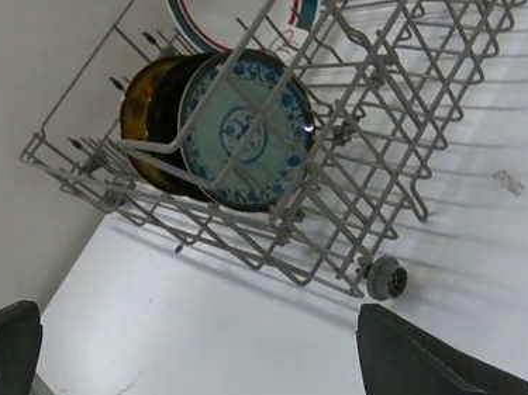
Along the gripper's axis, how far is the teal patterned plate at (x=269, y=166) ahead of the jaws, in centimeters?
31.9 centimeters.
Give the horizontal offset in the image from the fingertips to the teal patterned plate at (x=269, y=166). I need it in centimeters.
Best guess: 5.3 centimeters right.
